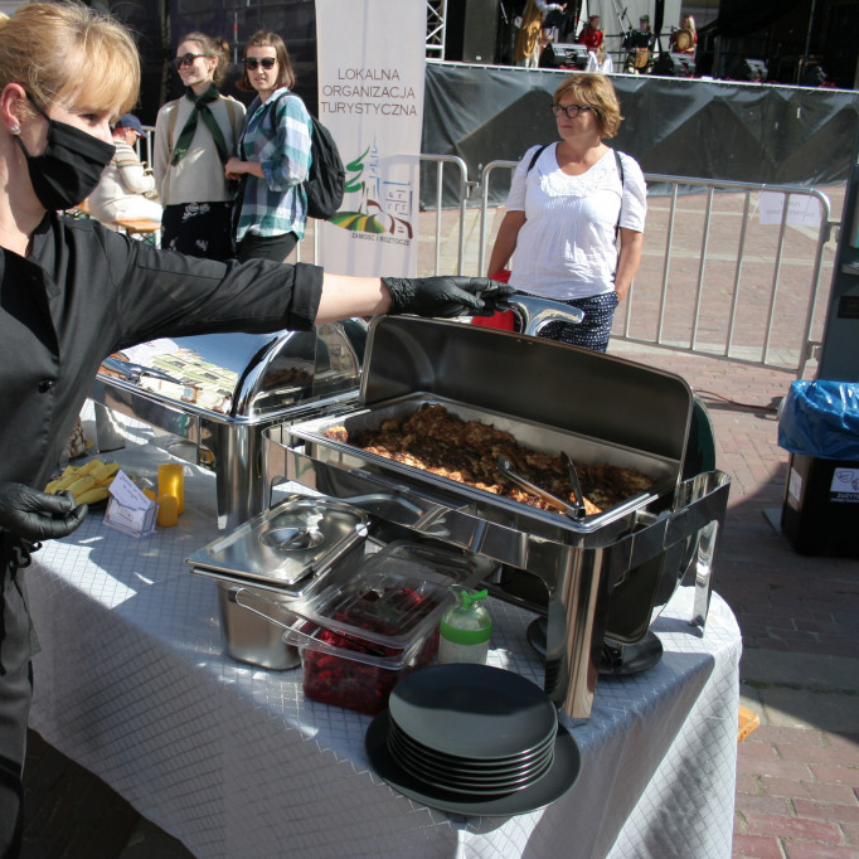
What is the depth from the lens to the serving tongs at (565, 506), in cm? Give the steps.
Edges: (496, 459), (586, 511)
Actual size across the view ≈ 20.2 cm
Apparent size = √((586 − 496)² + (511 − 459)²) = 104 px
Focal length ≈ 900 px
Depth = focal length × actual size ÷ apparent size = 900 × 20.2 ÷ 104 = 174.8 cm
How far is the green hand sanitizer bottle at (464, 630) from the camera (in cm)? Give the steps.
Edges: (463, 587), (463, 663)
Actual size across the view ≈ 14.5 cm
Apparent size = 663 − 587 = 76 px
Depth = focal length × actual size ÷ apparent size = 900 × 14.5 ÷ 76 = 171.7 cm
